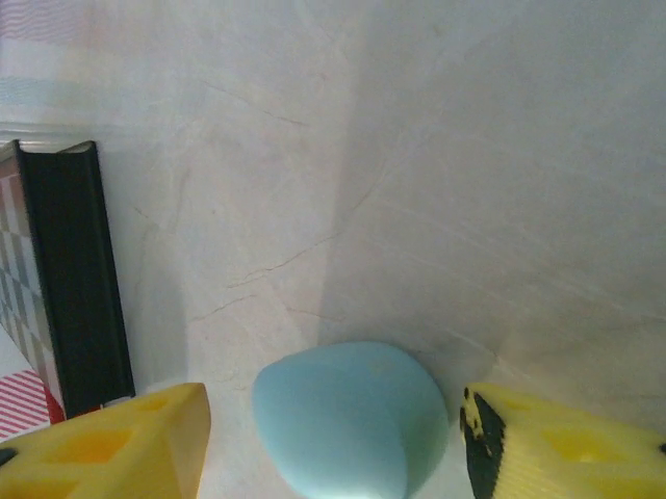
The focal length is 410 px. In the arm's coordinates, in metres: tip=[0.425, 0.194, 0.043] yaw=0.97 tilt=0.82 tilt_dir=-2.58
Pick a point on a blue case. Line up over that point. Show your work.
Blue case: at (352, 416)
Where the gripper would land: (346, 398)
Gap right in the image ≈ 0.001 m
Gap up in the image ≈ -0.004 m
Image right, in the arm's axes = (cos(yaw), sin(yaw)) = (cos(0.97), sin(0.97)) = (0.565, 0.825)
Image up, in the arm's axes = (-sin(yaw), cos(yaw)) = (-0.825, 0.565)
Move = gap right × image right + gap up × image up = 0.001 × (0.565, 0.825) + (-0.004) × (-0.825, 0.565) = (0.004, -0.001) m
Goal = tip + move = (0.425, 0.194) + (0.004, -0.001) = (0.429, 0.193) m
Length of the move = √(0.004² + (-0.001)²) = 0.004 m
Lined up before the move (within 0.02 m)? 0.004 < 0.02, so yes
